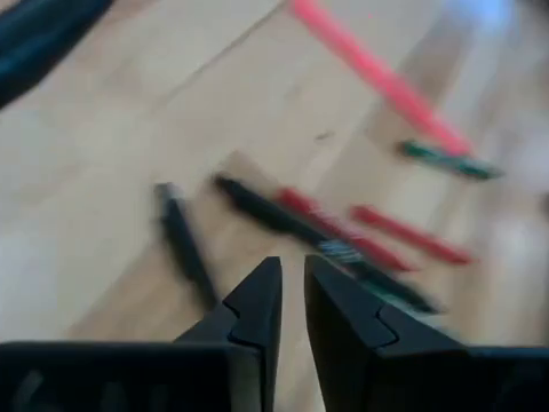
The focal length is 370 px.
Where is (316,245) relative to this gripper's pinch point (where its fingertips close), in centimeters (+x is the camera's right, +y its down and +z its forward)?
(1.5, 0.0, 8.0)

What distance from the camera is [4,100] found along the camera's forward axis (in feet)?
0.497

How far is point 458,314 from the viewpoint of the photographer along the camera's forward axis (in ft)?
0.731

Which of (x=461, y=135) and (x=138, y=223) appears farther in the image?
(x=461, y=135)

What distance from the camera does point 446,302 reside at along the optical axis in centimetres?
22.2

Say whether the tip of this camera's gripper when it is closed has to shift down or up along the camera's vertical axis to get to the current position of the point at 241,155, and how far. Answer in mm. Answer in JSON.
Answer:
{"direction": "up", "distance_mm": 47}

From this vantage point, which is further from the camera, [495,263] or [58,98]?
[495,263]

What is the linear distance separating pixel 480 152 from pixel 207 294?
9.59 inches

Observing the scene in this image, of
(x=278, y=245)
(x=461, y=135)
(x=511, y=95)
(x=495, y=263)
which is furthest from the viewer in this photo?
(x=511, y=95)

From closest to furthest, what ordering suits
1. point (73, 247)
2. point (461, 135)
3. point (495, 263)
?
point (73, 247)
point (495, 263)
point (461, 135)

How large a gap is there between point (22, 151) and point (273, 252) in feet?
0.389

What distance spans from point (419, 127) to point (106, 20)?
8.25 inches

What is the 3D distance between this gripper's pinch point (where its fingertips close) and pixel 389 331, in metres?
0.048

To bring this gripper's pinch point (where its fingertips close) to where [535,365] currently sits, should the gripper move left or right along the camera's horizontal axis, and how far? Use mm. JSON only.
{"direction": "right", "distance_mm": 19}

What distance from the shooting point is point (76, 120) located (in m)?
0.163

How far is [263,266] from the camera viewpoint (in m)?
0.097

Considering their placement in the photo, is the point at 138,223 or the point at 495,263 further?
the point at 495,263

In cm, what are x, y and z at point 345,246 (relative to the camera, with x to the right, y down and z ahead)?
(3.8, 2.2, 19.9)

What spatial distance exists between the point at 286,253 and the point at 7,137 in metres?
0.133

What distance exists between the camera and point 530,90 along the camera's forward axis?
1.195 feet

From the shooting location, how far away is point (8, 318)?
5.02 inches

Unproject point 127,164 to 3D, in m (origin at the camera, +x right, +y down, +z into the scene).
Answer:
(-0.067, -0.019, 0.166)

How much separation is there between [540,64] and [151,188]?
429mm

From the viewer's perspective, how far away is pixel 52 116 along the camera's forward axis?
6.23 inches

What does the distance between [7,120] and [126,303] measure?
0.300 feet

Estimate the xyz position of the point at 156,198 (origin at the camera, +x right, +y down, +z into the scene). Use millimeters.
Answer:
(-54, -3, 167)

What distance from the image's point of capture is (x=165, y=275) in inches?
6.16
